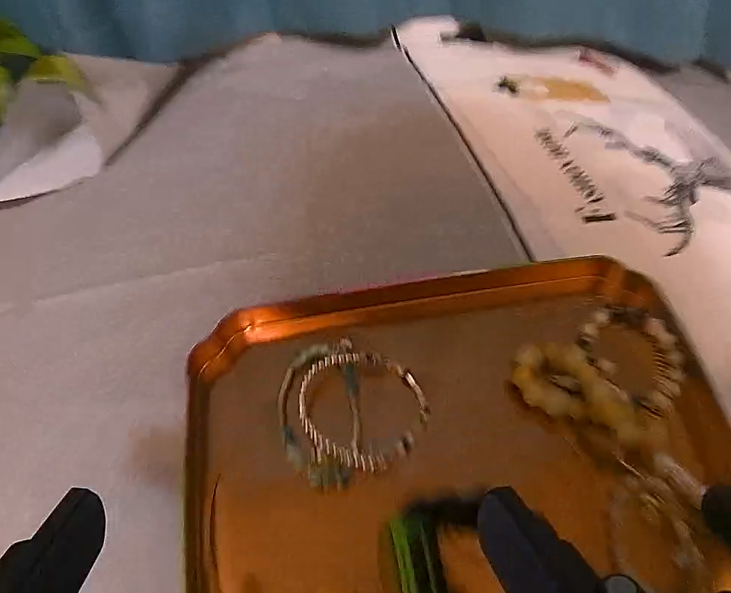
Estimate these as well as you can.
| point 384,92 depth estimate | 0.423 m |
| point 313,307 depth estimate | 0.230 m |
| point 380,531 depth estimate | 0.167 m |
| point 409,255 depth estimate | 0.269 m |
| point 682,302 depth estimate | 0.235 m |
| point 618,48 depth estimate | 0.508 m |
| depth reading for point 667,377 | 0.200 m |
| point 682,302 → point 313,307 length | 0.223 m |
